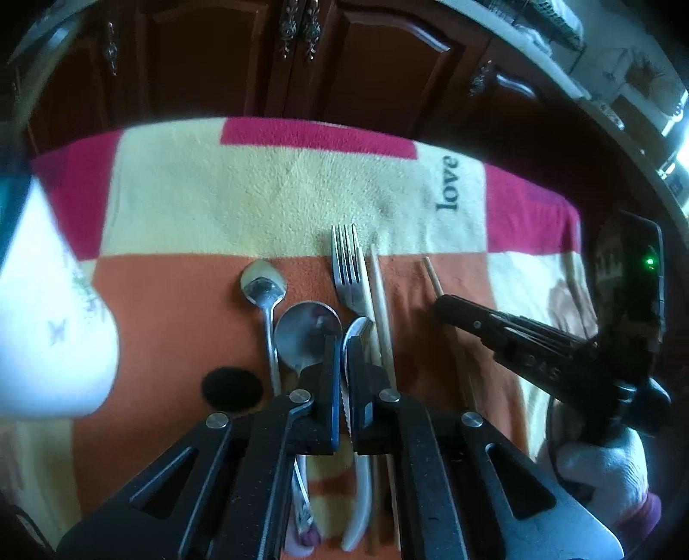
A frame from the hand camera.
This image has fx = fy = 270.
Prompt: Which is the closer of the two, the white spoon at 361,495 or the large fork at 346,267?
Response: The white spoon.

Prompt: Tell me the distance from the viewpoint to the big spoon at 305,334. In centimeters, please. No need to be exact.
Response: 15 centimeters.

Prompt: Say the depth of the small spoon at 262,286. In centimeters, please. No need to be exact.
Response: 16 centimeters.

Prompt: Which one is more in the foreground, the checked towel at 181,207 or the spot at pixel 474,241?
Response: The checked towel at 181,207.

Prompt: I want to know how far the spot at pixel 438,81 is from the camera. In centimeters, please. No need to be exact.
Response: 45 centimeters.

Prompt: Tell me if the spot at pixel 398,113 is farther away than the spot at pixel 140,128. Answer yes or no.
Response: Yes.

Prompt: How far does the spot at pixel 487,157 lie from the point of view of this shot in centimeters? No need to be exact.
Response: 66 centimeters.

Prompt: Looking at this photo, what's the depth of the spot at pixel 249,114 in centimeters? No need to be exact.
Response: 49 centimeters.

